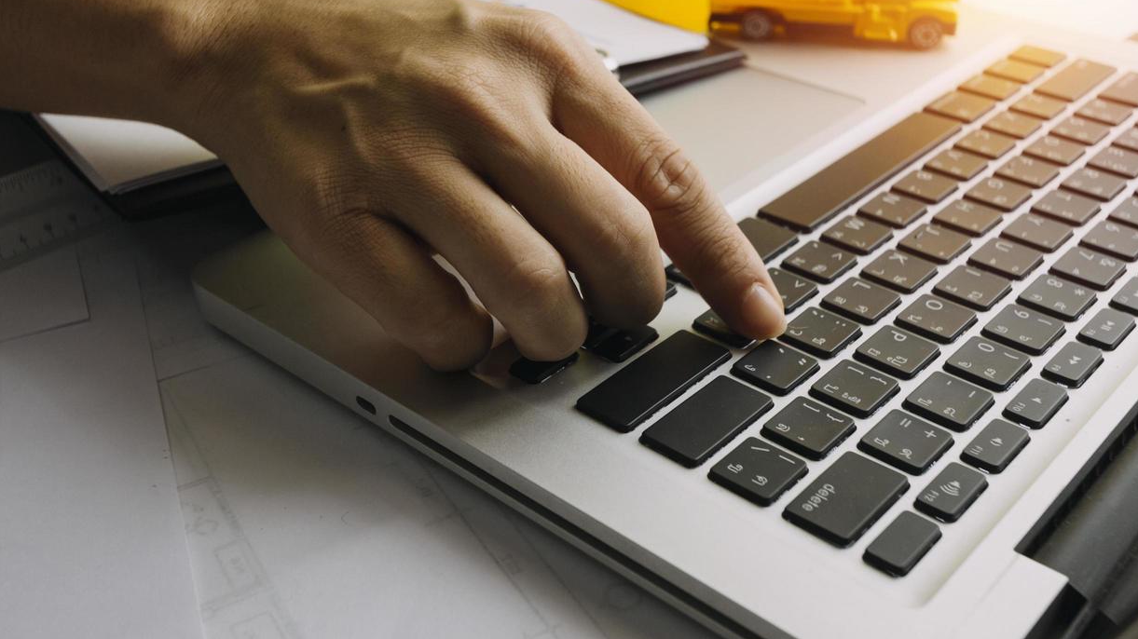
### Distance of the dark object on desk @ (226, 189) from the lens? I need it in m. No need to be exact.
about 0.58 m

